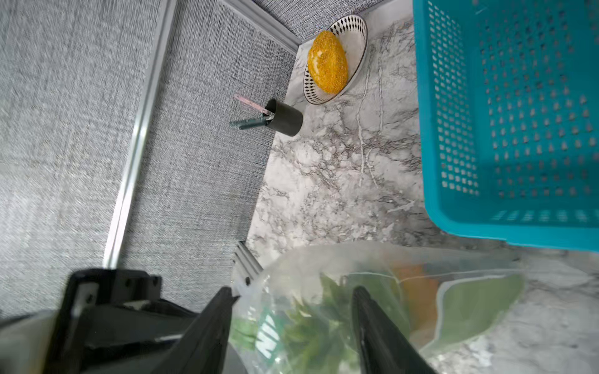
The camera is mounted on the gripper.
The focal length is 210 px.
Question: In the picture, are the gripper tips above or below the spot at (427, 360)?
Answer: above

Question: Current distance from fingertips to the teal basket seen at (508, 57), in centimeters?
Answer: 40

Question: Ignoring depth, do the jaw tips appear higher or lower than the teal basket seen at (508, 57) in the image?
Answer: lower

